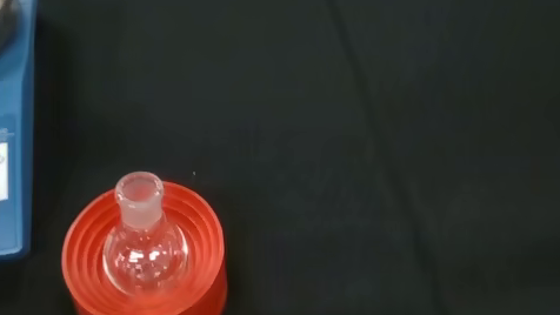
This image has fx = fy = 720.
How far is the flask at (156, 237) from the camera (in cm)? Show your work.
Physical size ≈ 4.4 cm
Endpoints: (113, 229), (186, 243)
Size in pixels = sqrt((186 - 113)^2 + (243 - 229)^2) = 74 px
Distance from the camera = focal length * physical size / size in pixels = 720 * 4.4 / 74 = 42.8 cm
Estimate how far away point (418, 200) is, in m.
0.497
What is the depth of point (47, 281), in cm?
46.0
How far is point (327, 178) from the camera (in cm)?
51.2
